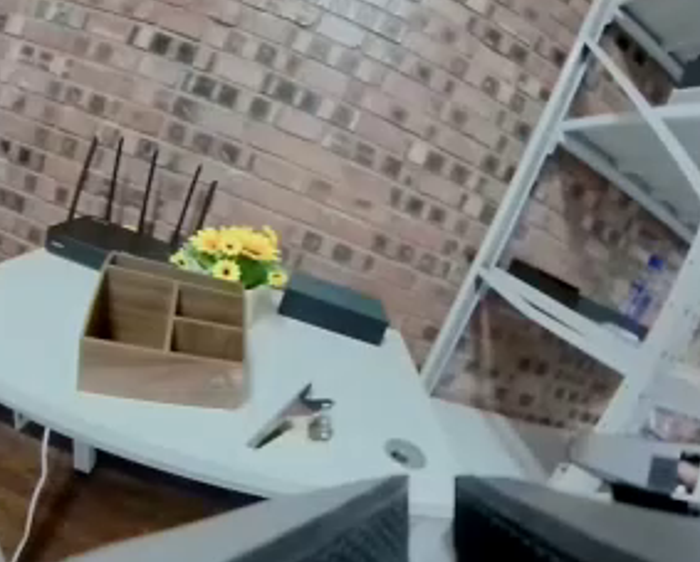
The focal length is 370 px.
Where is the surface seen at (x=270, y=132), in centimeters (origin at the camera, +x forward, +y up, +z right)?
(84.2, 34.2, -18.8)

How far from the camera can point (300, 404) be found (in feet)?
1.71

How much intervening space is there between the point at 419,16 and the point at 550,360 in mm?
1041

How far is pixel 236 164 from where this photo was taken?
0.86m

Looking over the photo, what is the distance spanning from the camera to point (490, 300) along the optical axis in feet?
3.22

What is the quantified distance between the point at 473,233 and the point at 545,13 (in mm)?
627

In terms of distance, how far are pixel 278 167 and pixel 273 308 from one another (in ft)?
1.07

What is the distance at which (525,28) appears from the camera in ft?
2.59

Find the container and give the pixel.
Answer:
(166, 335)

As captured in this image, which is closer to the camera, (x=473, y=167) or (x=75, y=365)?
(x=75, y=365)

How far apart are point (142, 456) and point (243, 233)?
406 mm

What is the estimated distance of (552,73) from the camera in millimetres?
821

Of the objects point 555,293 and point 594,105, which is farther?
point 594,105

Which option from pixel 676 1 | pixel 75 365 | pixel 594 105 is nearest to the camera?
pixel 75 365

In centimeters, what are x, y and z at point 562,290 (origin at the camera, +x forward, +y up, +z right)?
(65.8, -1.7, 41.5)

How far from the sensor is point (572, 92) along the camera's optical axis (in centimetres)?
77.9

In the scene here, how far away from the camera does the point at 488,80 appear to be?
827mm

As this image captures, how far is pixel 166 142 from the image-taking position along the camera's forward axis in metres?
0.83
